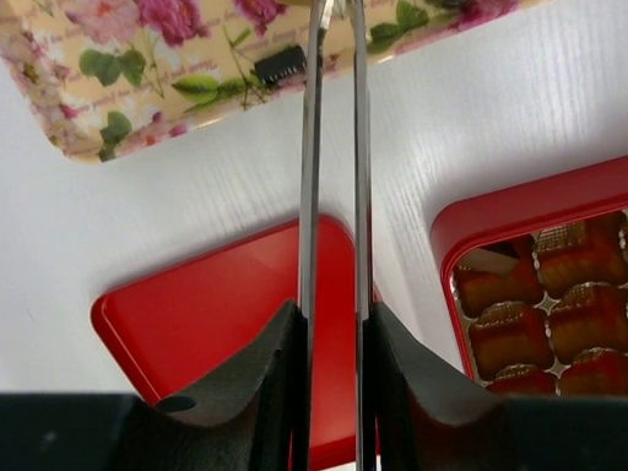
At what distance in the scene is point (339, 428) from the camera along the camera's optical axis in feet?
1.149

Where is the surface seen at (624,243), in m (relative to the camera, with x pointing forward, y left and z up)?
(0.229, -0.155, -0.004)

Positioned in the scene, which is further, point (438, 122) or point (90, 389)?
point (90, 389)

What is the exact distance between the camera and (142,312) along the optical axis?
1.084ft

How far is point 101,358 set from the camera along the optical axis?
0.351 meters

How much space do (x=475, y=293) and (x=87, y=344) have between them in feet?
0.878

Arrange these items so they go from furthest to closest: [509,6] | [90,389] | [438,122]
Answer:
[90,389] > [438,122] > [509,6]

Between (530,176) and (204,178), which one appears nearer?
(530,176)

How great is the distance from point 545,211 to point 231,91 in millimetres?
173

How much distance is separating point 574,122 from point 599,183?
4.0cm

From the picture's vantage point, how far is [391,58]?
0.236 meters

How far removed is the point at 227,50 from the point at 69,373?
10.24 inches

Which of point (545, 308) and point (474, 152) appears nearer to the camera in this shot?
point (545, 308)

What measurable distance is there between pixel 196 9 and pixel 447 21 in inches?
4.94

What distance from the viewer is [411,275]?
29.6cm

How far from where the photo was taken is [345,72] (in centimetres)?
24.5

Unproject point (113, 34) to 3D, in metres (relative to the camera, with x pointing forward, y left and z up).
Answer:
(0.262, 0.105, 0.105)

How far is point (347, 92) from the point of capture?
260 millimetres

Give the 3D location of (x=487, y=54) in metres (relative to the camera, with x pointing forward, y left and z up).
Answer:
(0.244, -0.089, 0.093)

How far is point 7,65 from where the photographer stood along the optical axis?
26.1 cm

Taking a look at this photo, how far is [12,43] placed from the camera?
26.3 cm

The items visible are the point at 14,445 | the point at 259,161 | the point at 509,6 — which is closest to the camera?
the point at 14,445

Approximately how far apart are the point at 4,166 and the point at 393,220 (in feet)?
0.776
